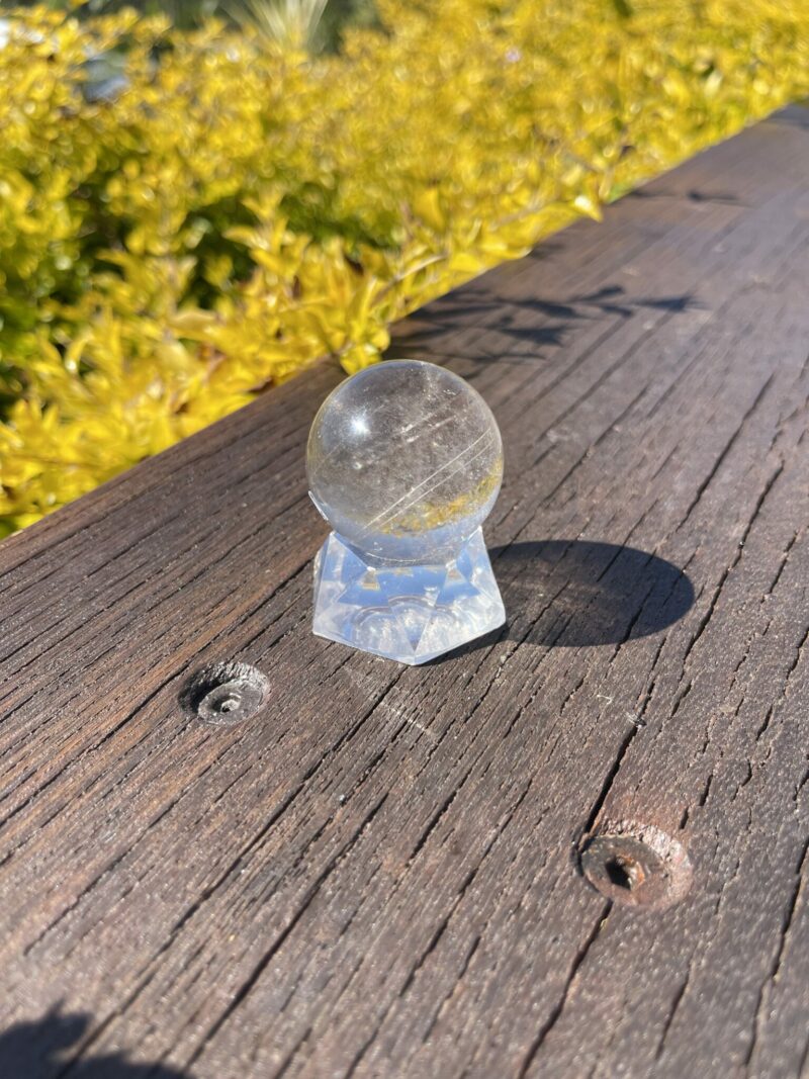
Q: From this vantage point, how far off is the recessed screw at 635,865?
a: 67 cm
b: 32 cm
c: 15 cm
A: c
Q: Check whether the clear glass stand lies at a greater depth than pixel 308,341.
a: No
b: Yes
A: a
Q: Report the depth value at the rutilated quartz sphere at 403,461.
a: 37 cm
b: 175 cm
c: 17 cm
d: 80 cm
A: c
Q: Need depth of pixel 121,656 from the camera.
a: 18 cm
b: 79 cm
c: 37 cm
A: a
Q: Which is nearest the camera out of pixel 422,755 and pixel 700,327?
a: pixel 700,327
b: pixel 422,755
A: b
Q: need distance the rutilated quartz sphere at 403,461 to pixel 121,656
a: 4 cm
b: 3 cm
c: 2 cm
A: a
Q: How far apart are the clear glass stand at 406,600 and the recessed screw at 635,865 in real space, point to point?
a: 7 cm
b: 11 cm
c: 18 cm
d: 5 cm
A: d
